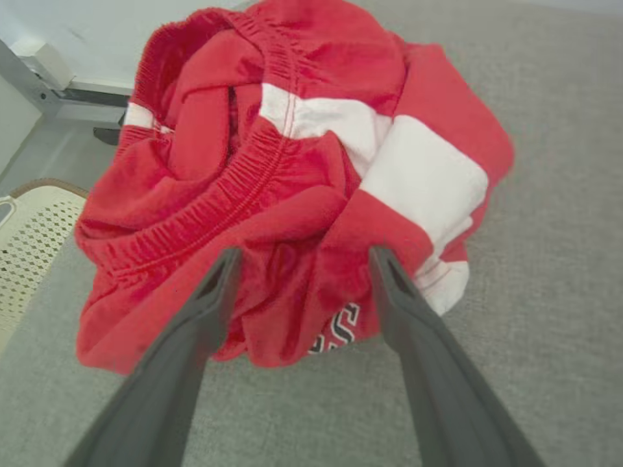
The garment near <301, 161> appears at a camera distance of 137 mm.
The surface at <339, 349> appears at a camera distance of 136 mm.
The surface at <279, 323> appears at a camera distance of 118 mm.
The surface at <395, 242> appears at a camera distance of 110 mm.
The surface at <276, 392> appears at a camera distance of 132 mm.
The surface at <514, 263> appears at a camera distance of 147 mm.
